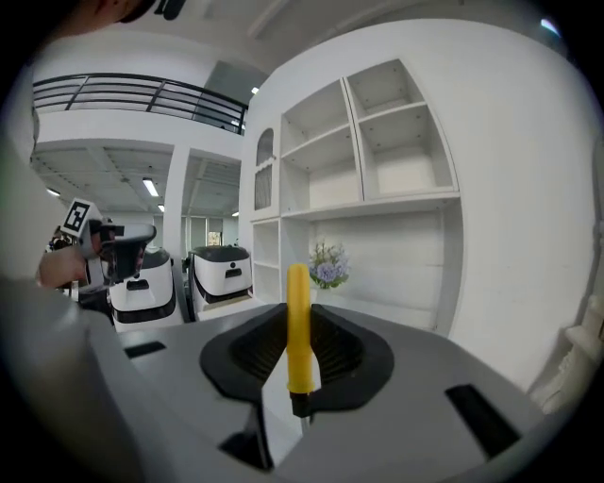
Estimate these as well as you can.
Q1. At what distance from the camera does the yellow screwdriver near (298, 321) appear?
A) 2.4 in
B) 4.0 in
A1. B) 4.0 in

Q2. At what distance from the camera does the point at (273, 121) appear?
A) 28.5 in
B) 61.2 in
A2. A) 28.5 in

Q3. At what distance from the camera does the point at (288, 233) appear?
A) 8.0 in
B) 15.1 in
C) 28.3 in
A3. C) 28.3 in

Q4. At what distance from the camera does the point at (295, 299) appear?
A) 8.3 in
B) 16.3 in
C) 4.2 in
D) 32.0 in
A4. C) 4.2 in

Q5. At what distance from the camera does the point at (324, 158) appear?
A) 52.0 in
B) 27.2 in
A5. B) 27.2 in

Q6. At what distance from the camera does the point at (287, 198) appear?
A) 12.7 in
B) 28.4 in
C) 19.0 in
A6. B) 28.4 in

